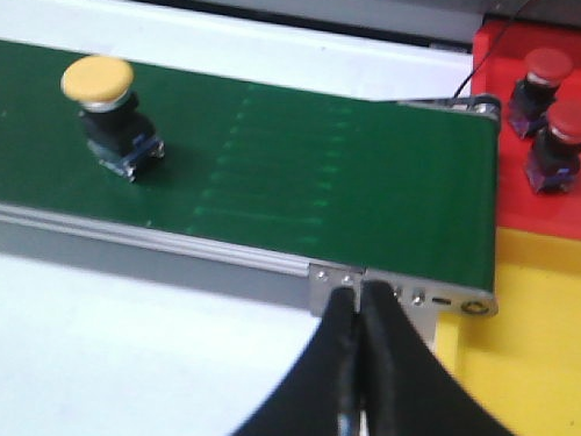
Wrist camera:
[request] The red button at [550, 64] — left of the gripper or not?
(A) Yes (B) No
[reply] B
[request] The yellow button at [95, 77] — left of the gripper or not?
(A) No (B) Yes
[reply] B
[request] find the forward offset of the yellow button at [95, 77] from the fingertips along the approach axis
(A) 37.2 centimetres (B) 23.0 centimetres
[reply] B
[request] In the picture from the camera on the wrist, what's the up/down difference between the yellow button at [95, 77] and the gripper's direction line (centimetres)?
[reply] 0.7 centimetres up
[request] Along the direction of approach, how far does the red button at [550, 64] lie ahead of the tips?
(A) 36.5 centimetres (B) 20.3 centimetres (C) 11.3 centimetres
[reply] A
